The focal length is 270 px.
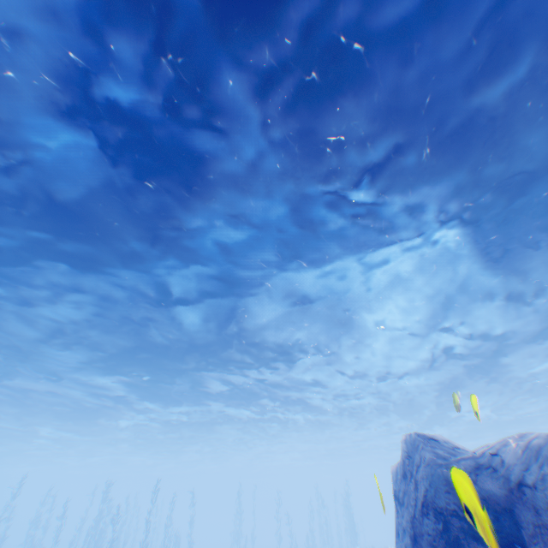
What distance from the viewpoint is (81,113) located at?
6504 mm

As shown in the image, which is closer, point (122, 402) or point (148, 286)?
point (148, 286)

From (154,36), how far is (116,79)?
1.28 metres

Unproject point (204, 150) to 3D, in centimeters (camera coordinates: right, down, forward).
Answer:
(-184, -326, 722)

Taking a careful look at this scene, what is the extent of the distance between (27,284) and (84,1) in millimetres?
10662

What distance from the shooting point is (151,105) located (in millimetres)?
6406

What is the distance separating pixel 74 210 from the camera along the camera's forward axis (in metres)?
8.58

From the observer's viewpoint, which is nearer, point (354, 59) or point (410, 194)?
point (354, 59)

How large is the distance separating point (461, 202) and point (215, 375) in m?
17.5

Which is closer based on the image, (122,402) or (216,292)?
(216,292)

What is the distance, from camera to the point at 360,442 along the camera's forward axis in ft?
133

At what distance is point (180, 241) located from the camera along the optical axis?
31.7 feet

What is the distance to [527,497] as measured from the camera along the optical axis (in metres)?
4.18

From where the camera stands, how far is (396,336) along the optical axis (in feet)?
50.3

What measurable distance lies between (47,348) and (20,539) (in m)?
113

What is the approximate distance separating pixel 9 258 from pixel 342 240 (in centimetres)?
1224

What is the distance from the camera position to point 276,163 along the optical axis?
754cm

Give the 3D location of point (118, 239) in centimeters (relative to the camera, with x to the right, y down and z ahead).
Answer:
(-540, -121, 952)

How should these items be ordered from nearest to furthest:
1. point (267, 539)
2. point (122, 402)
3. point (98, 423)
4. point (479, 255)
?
point (479, 255), point (122, 402), point (98, 423), point (267, 539)

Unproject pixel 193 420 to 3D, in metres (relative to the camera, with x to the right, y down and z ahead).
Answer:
(-8.51, 15.61, 29.12)

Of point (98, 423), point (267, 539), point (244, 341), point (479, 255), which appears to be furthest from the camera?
point (267, 539)

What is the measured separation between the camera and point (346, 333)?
15008 millimetres

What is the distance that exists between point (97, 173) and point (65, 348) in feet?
42.5
